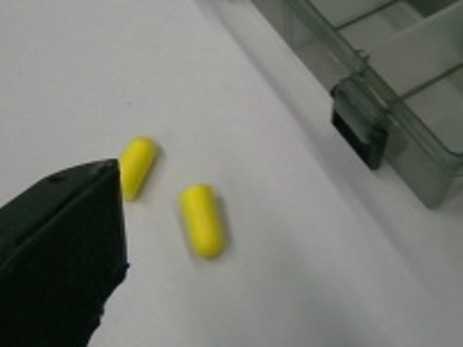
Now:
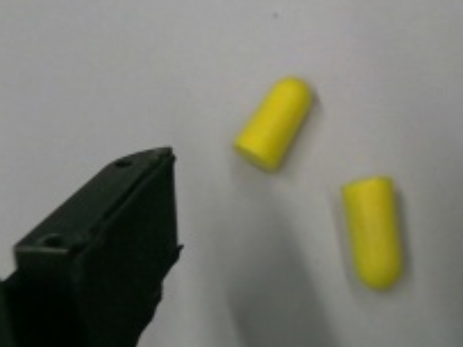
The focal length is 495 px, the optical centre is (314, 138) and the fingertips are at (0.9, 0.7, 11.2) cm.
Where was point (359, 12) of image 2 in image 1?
[186, 91]
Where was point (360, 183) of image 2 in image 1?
[187, 190]
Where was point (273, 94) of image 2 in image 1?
[127, 148]
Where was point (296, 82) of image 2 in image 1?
[141, 138]
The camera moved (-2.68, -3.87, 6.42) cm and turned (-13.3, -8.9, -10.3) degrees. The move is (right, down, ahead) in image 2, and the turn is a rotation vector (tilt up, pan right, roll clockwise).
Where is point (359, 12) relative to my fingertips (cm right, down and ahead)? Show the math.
Same point in image 1: (186, 91)
Lens distortion: small
Corrected for the turn = (186, 91) rotated by (13.3, 8.9, 10.3) degrees = (282, -43)
Parallax in x = 282 − 359 = -77 px
Pixels from centre = 282 − 314 = -32 px
Depth = (focal length × move right − pixels from centre × move ahead) ÷ parallax = (495 × (-2.68) − (-32) × 6.42) ÷ (-77) = (-1326.6 − (-205.44)) ÷ (-77) = -1121.16 ÷ (-77) = 14.6 cm
Right of the camera = (x − centre x) × depth ÷ focal length = (359 − 314) × 14.6 ÷ 495 = 1.3 cm
Down from the camera = (y − centre y) × depth ÷ focal length = (12 − 138) × 14.6 ÷ 495 = -3.7 cm
Offset = (right, down, depth) − fingertips = (1.3, -3.7, 14.6) − (0.9, 0.7, 11.2) = (0.4, -4.4, 3.4) cm
Would the fingertips close on that exact spot? no
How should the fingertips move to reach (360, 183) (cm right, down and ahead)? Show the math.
Same point in image 1: (187, 190)
Lens distortion: small
Corrected for the turn = (187, 190) rotated by (13.3, 8.9, 10.3) degrees = (269, 59)
Parallax in y = 59 − 183 = -124 px
Pixels from centre = 59 − 138 = -79 px
Depth = (focal length × move down − pixels from centre × move ahead) ÷ parallax = (495 × (-3.87) − (-79) × 6.42) ÷ (-124) = (-1915.65 − (-507.18)) ÷ (-124) = -1408.47 ÷ (-124) = 11.4 cm
Right of the camera = (x − centre x) × depth ÷ focal length = (360 − 314) × 11.4 ÷ 495 = 1.1 cm
Down from the camera = (y − centre y) × depth ÷ focal length = (183 − 138) × 11.4 ÷ 495 = 1.0 cm
Offset = (right, down, depth) − fingertips = (1.1, 1.0, 11.4) − (0.9, 0.7, 11.2) = (0.2, 0.3, 0.2) cm
Would the fingertips close on that exact spot? yes
